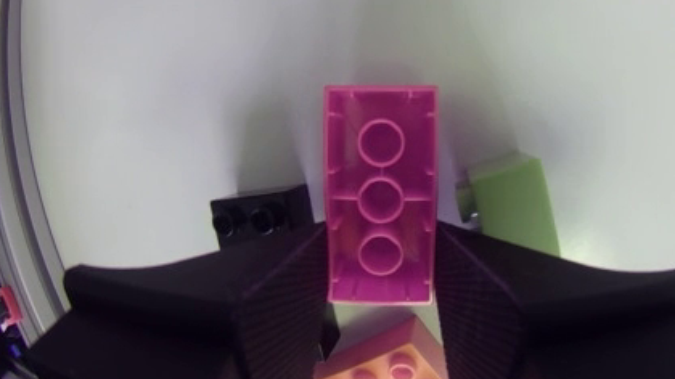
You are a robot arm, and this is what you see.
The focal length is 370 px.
Question: Distance of the red eight-stud brick seen at (381,187) relative to the lime-green brick seen at (513,203)? Use centimeters. Return JSON.
Answer: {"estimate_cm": 3.7}

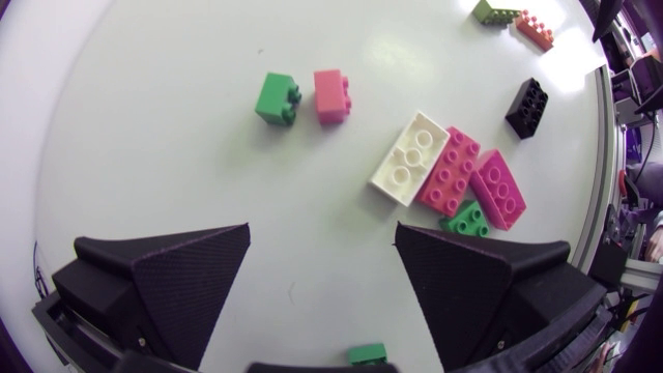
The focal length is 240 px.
Question: Distance of the small green brick seen at (277,98) relative to pixel (327,252)? Use centimeters. Return JSON.
Answer: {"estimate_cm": 11.9}

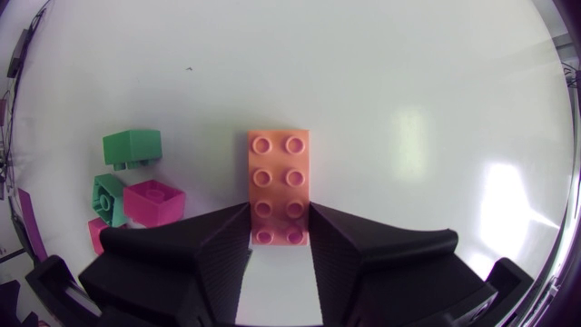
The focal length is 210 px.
Question: Distance of pixel (410,74) relative to the large orange brick seen at (279,177)? Use centimeters. Return JSON.
Answer: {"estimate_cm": 11.0}

